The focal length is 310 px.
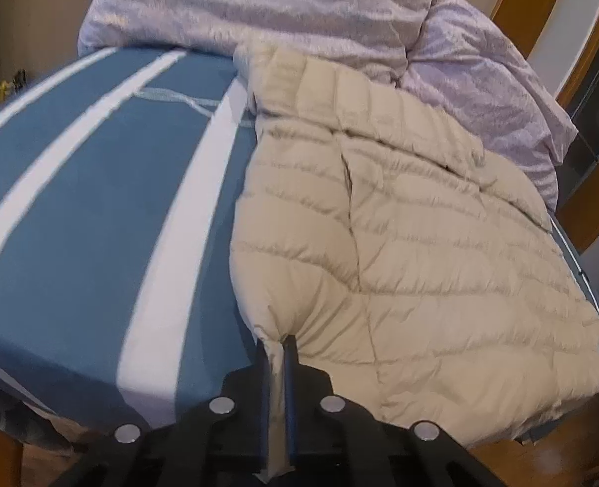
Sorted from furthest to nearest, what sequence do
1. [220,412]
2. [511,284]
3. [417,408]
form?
[511,284]
[417,408]
[220,412]

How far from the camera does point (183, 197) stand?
18.8 centimetres

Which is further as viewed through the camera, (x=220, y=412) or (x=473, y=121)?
(x=473, y=121)

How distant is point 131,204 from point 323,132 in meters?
0.173

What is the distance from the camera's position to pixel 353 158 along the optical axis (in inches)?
9.74

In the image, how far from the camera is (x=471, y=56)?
471 mm

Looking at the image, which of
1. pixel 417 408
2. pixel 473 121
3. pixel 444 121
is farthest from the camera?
pixel 473 121

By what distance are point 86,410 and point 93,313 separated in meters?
0.053

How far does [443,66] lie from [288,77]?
0.423 m

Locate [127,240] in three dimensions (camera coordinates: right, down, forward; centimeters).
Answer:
(-9.5, -0.4, 15.1)

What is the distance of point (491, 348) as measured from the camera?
148mm

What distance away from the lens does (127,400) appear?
0.346 ft

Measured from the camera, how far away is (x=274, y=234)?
0.156 m

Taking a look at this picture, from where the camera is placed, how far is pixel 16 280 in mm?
109

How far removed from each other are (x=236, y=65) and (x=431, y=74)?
0.406m

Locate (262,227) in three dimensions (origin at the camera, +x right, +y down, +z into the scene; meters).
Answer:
(-0.019, -0.008, 0.157)

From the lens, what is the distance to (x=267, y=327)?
11.3cm

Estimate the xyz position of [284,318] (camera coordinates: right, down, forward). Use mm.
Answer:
(-6, 30, 120)

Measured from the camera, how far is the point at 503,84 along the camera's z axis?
48.6 cm

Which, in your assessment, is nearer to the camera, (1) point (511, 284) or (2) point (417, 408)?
(2) point (417, 408)

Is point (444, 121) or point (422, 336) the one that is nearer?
point (422, 336)

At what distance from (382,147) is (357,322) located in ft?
0.654

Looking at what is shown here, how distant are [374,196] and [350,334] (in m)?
0.117
